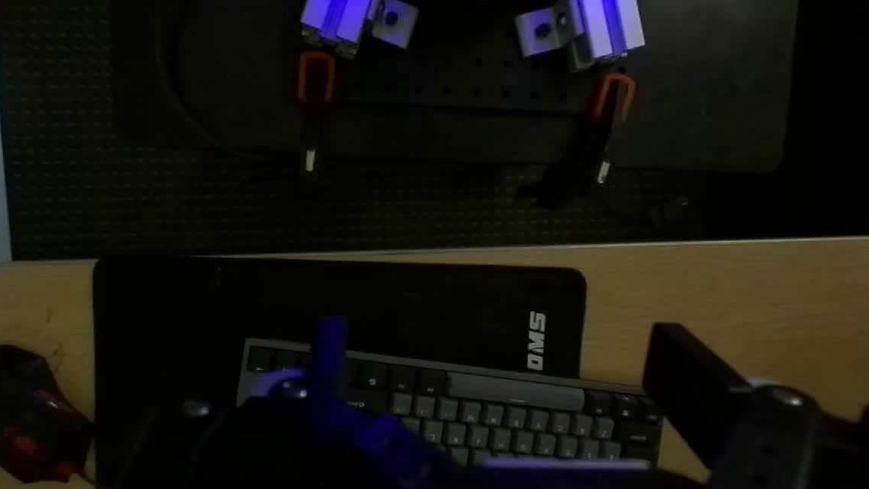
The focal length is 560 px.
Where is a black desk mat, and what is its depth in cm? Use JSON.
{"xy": [382, 300], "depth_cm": 45.6}
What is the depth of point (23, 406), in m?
0.409
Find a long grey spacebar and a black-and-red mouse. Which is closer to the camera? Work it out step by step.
Long grey spacebar: at (517, 390), depth ≈ 45.2 cm
Black-and-red mouse: at (23, 413), depth ≈ 40.9 cm
Comparison: 40.9 < 45.2
Closer: black-and-red mouse
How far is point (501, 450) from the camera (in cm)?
45.2
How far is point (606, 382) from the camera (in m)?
0.474
